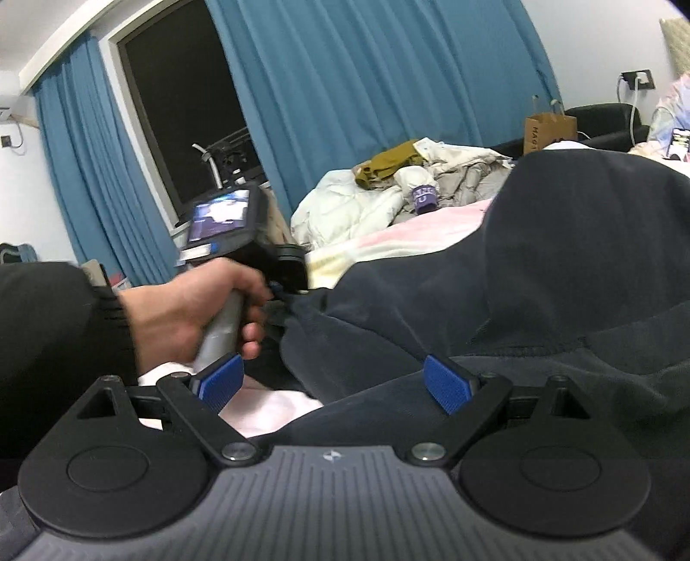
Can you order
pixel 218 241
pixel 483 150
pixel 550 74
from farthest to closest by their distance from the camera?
pixel 550 74
pixel 483 150
pixel 218 241

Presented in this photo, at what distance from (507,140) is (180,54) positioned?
6.382 feet

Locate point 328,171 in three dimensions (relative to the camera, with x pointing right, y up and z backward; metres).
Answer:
(-0.026, 0.543, -1.551)

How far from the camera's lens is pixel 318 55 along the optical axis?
134.1 cm

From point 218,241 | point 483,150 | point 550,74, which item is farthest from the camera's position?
point 550,74

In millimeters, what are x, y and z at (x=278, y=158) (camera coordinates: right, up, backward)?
(-273, 606, -1514)

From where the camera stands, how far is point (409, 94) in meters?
1.398

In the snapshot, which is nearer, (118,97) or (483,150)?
(483,150)

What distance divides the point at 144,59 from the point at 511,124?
2.218 m

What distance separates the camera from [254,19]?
1235mm

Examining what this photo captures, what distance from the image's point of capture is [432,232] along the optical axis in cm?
48.9

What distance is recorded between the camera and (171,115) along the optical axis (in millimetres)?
1552

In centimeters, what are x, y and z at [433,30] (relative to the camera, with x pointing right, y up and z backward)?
(51.2, 127.9, -122.6)

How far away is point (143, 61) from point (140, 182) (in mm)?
813

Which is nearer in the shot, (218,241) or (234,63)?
(218,241)

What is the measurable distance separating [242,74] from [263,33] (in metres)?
0.263

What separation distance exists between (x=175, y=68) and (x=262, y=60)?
2.014 ft

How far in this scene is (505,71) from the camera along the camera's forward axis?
4.237ft

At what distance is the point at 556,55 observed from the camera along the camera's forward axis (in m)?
1.139

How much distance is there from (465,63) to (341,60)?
0.654 meters

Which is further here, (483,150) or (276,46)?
(276,46)

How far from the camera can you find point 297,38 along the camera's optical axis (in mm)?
1289

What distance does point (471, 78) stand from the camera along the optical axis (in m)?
1.328
